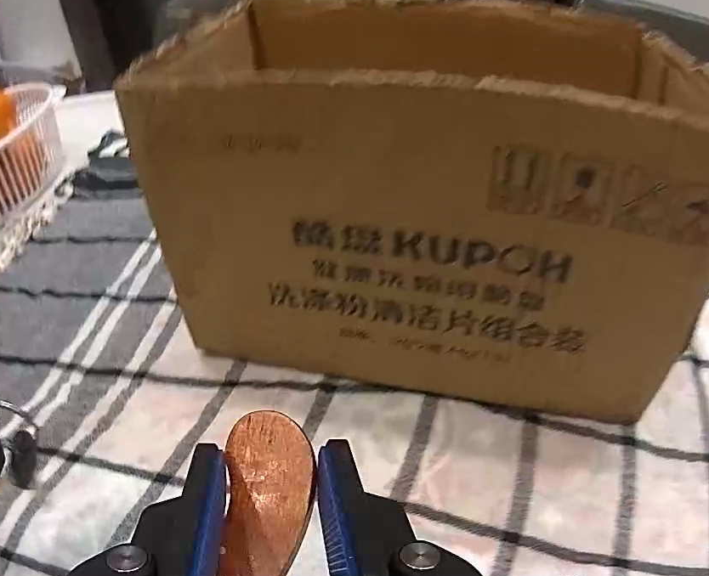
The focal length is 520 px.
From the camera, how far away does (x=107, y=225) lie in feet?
1.215

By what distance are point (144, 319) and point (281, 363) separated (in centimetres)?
9.8

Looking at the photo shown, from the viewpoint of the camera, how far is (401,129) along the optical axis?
15.4 cm

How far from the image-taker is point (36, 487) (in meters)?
0.208

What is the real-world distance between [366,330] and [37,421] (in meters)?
0.182

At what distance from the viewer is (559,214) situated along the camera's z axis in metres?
0.159

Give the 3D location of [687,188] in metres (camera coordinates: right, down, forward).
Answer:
(0.105, -0.032, 0.138)

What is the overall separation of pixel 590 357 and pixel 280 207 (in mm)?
135

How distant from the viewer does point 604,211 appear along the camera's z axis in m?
0.153

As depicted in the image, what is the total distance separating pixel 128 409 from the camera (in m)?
0.243

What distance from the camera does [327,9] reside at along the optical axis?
262mm

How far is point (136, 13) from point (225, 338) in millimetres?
1628

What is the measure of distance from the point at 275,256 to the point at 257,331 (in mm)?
50

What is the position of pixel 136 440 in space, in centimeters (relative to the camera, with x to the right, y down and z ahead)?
(-10.4, 7.3, 22.9)

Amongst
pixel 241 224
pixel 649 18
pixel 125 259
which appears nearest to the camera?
pixel 241 224

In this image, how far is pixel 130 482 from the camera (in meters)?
0.212

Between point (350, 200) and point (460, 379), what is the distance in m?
0.098

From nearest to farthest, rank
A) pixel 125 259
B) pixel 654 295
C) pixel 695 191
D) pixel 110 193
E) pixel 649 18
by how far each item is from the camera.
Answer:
pixel 695 191 < pixel 654 295 < pixel 125 259 < pixel 110 193 < pixel 649 18

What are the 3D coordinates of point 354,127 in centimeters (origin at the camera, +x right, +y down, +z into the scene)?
(0.1, -5.0, 15.7)

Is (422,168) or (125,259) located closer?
(422,168)

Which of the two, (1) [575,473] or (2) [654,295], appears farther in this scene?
(1) [575,473]

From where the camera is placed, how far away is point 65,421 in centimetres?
23.7

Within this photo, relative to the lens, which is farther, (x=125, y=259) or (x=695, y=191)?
(x=125, y=259)
